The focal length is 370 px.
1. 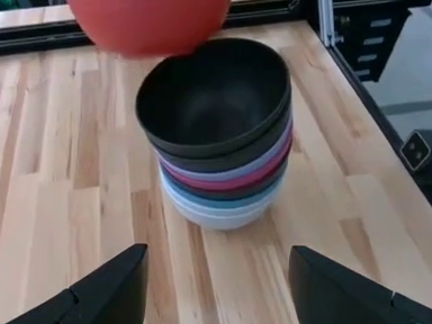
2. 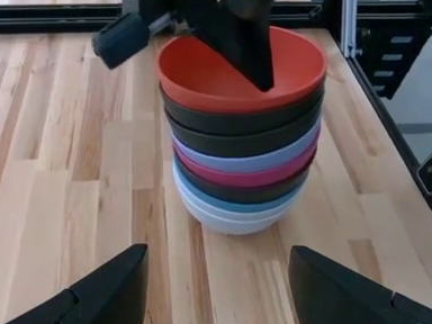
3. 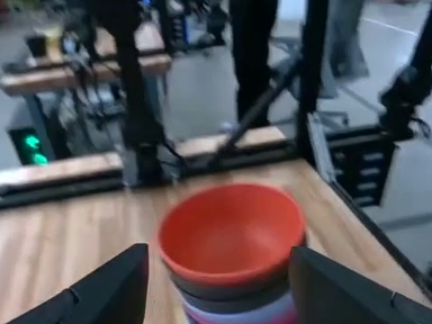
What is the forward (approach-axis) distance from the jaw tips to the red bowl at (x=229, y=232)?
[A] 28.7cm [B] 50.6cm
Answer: A
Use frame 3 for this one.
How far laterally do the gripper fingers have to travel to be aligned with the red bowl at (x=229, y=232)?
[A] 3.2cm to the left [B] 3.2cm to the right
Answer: B
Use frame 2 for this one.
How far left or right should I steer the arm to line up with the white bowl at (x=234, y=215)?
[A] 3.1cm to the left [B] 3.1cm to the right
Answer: B
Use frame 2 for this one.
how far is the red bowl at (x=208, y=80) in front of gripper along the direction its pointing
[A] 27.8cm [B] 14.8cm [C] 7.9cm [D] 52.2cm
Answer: A
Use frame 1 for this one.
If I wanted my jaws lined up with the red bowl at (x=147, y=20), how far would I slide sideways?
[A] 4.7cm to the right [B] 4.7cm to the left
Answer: B
